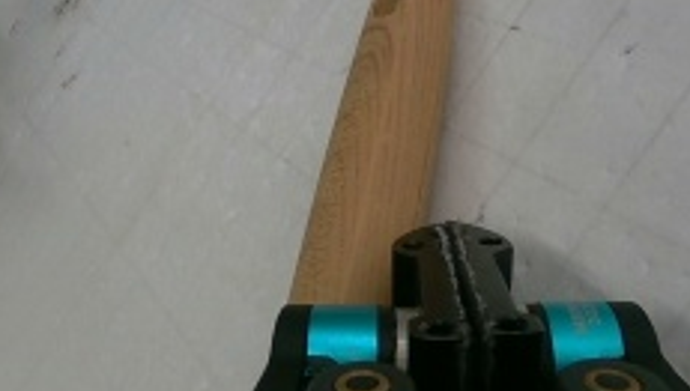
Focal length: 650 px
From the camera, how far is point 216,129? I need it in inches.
7 inches
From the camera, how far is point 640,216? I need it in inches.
4 inches
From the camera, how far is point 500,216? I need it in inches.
4 inches
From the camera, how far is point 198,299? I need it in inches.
6 inches
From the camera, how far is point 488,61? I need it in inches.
5 inches
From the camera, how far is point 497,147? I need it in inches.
5 inches
